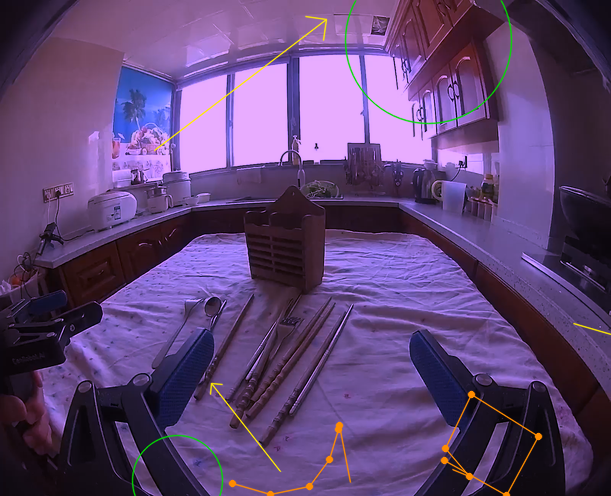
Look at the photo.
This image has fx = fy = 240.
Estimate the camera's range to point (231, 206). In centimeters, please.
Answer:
I'd estimate 149.3 centimeters.
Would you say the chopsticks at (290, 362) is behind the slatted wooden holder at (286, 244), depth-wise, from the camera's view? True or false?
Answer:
False
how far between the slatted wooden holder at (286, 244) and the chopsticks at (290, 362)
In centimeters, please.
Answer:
Looks like 21.6 centimeters.
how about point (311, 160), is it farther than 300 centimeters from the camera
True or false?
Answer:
False
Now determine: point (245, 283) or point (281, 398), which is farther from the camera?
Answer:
It's point (245, 283).
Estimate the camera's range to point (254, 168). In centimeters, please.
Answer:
I'd say 191.6 centimeters.
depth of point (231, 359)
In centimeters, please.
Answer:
It's about 26.0 centimeters away.
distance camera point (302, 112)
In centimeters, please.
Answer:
Close to 188.3 centimeters.
